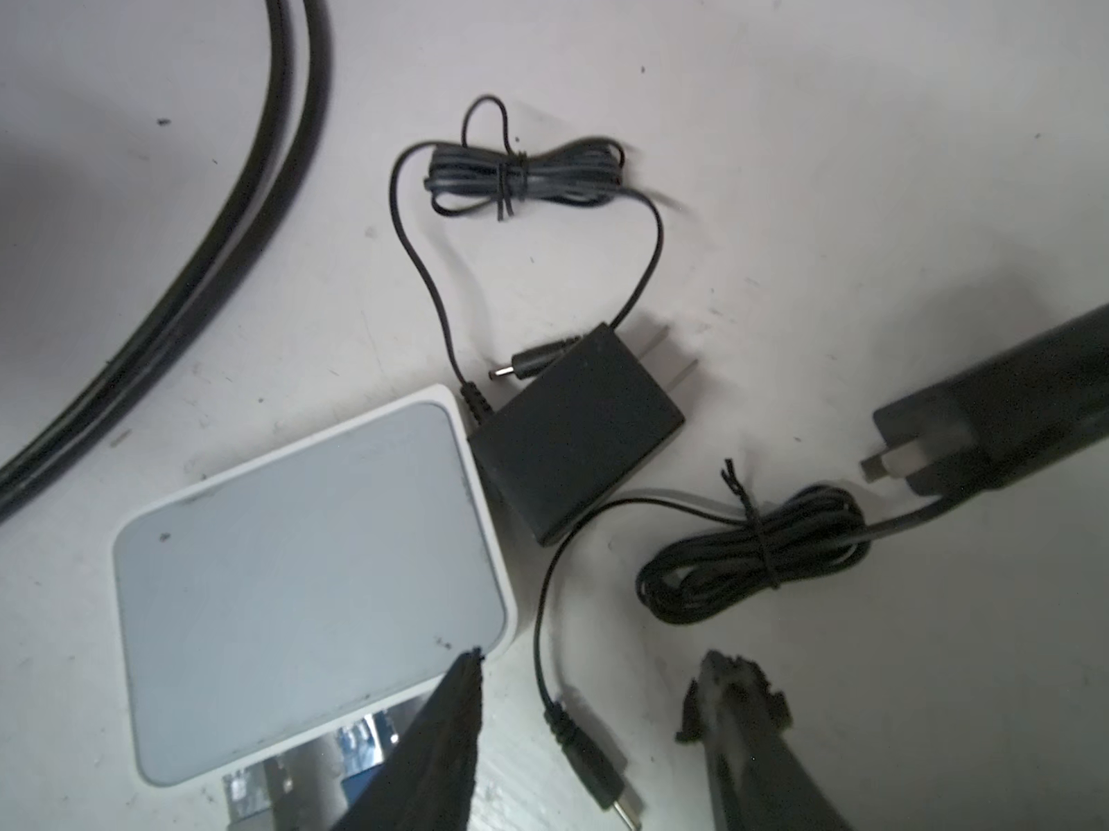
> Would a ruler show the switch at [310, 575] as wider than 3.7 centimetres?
yes
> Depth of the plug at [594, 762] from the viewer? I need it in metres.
~0.123 metres
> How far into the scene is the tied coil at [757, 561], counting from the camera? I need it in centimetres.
~12.4 centimetres
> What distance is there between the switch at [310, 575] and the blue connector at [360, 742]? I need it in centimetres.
~4.2 centimetres
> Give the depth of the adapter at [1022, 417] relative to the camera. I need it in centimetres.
~10.5 centimetres
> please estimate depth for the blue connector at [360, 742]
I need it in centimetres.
~12.1 centimetres
